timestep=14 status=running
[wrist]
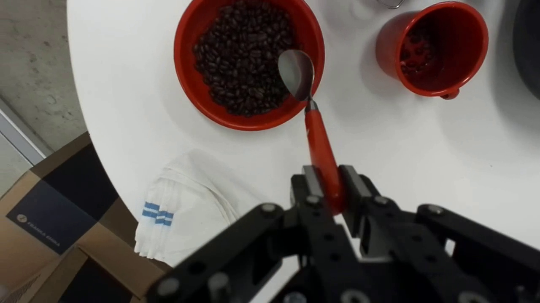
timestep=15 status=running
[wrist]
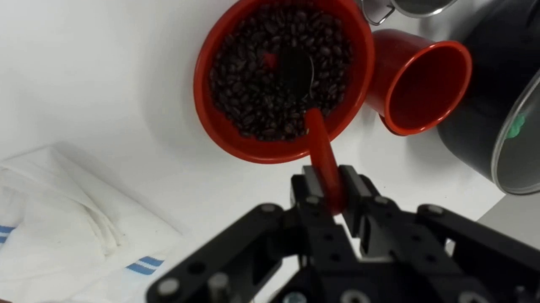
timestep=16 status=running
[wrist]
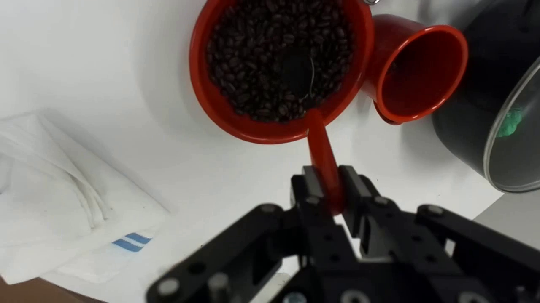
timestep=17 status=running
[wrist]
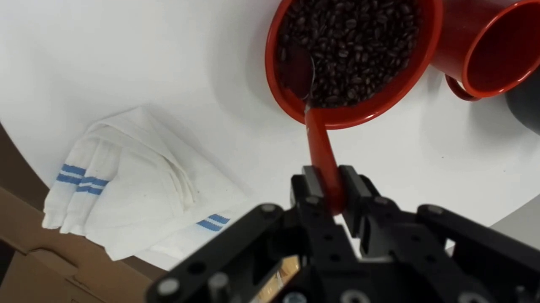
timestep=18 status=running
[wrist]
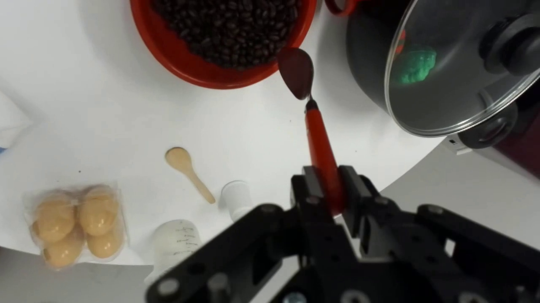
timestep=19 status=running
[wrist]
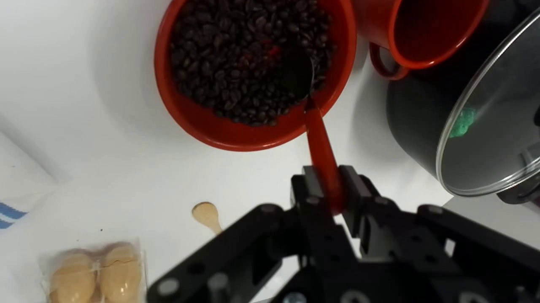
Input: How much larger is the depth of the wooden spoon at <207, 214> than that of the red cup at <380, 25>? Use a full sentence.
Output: Measured from the camera, the wooden spoon at <207, 214> sits behind the red cup at <380, 25> by 15.2 cm.
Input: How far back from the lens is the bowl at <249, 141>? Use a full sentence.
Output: From the viewpoint of this photo, the bowl at <249, 141> is 27.5 cm away.
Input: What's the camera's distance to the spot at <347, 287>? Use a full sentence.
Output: The spot at <347, 287> sits 7.6 cm from the camera.
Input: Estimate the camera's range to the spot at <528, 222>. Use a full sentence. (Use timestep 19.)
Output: The distance from the camera to the spot at <528, 222> is 95.5 cm.
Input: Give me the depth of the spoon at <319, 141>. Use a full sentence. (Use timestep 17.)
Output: Measured from the camera, the spoon at <319, 141> is 17.8 cm away.
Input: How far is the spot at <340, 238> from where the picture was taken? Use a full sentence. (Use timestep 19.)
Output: The distance from the camera to the spot at <340, 238> comes out to 9.8 cm.
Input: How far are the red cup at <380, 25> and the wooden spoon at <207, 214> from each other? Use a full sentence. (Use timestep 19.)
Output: In the real scene, the red cup at <380, 25> and the wooden spoon at <207, 214> are separated by 28.4 cm, point to point.
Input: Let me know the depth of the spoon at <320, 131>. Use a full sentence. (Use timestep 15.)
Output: The z-distance from the camera to the spoon at <320, 131> is 18.3 cm.
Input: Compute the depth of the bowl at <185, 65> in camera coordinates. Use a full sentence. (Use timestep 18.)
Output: As far as I can tell, the bowl at <185, 65> is 28.9 cm from the camera.
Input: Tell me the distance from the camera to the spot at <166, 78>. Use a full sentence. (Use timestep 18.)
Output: The range from the camera to the spot at <166, 78> is 34.3 cm.
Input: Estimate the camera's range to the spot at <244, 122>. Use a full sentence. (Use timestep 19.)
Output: The camera sees the spot at <244, 122> at a depth of 28.6 cm.
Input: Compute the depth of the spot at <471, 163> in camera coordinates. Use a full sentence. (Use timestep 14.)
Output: From the lens, the spot at <471, 163> is about 44.9 cm away.
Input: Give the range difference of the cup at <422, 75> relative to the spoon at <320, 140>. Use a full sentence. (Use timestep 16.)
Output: The cup at <422, 75> sits deeper in the scene than the spoon at <320, 140>, by 13.8 cm.
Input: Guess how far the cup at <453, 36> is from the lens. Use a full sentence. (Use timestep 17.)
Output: The range from the camera to the cup at <453, 36> is 27.7 cm.
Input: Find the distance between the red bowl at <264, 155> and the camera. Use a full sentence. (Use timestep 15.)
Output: The camera is separated from the red bowl at <264, 155> by 29.7 cm.
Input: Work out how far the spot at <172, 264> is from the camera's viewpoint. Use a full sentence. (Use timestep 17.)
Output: From the lens, the spot at <172, 264> is about 46.6 cm away.
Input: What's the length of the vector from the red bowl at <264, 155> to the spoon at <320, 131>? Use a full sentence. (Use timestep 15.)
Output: The red bowl at <264, 155> and the spoon at <320, 131> are 12.0 cm apart.
